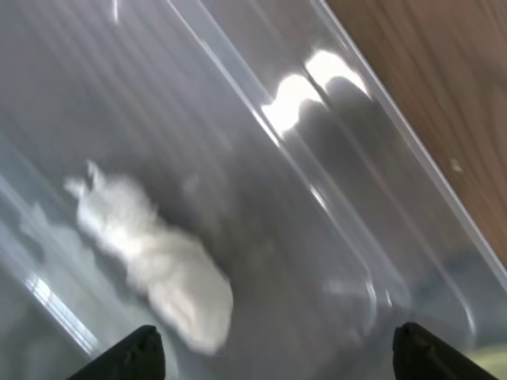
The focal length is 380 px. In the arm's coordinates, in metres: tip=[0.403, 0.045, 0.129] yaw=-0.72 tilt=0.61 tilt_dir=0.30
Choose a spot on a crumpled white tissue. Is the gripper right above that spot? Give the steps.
Crumpled white tissue: at (162, 262)
Where the gripper would land: (207, 288)
Gap right in the picture ≈ -0.022 m
Gap up in the picture ≈ 0.013 m
Picture right, in the arm's axes = (cos(yaw), sin(yaw)) = (cos(-0.72), sin(-0.72)) = (0.752, -0.659)
Picture up, in the arm's axes = (-sin(yaw), cos(yaw)) = (0.659, 0.752)
Move = gap right × picture right + gap up × picture up = -0.022 × (0.752, -0.659) + 0.013 × (0.659, 0.752) = (-0.008, 0.024) m
Goal = tip + move = (0.403, 0.045) + (-0.008, 0.024) = (0.395, 0.069) m
Length of the move = √((-0.008)² + 0.024²) = 0.025 m
Lined up (within 0.02 m)? 0.025 ≥ 0.02, so no
